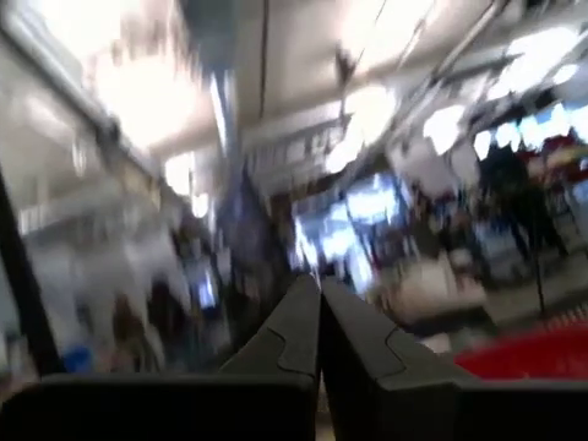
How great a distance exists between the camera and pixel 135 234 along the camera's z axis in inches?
153.34

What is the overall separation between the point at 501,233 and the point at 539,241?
1.091 feet

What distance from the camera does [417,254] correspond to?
262.4cm

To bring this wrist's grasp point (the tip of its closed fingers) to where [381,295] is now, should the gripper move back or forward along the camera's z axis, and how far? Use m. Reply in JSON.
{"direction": "forward", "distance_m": 2.151}

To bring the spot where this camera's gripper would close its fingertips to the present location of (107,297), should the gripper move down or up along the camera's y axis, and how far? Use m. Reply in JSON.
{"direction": "down", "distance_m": 0.703}

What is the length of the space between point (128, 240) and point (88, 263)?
0.416m

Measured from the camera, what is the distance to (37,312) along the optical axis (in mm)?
709

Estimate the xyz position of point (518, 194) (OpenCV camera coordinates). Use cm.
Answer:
(225.0, -26.3, 405.1)

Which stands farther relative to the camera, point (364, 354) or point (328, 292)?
point (328, 292)

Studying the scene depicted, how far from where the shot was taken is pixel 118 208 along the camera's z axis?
391.7cm

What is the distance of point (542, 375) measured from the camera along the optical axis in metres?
0.462

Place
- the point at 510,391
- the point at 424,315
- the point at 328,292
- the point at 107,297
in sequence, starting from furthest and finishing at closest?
the point at 107,297 → the point at 424,315 → the point at 328,292 → the point at 510,391

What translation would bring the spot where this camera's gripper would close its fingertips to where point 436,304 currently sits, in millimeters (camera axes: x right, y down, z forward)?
(732, 417, 1976)

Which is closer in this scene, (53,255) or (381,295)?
(381,295)

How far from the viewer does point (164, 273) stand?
3829 mm

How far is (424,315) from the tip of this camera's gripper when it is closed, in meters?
2.107

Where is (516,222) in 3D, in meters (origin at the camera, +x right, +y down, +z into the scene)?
(2.199, 0.019, 4.001)

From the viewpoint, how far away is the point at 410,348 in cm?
6.6

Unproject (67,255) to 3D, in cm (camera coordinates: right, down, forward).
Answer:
(-216.3, 33.4, 370.8)

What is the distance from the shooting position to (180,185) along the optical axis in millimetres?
4033

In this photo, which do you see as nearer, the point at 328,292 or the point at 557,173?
the point at 328,292

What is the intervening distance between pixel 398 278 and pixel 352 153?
2.536 meters

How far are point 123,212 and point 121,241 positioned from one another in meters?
0.299

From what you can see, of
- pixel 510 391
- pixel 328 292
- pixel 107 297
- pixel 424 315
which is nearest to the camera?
pixel 510 391

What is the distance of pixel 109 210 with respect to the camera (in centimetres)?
389.6

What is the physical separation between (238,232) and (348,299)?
1.354 m

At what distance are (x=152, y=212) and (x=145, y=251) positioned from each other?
1.332ft
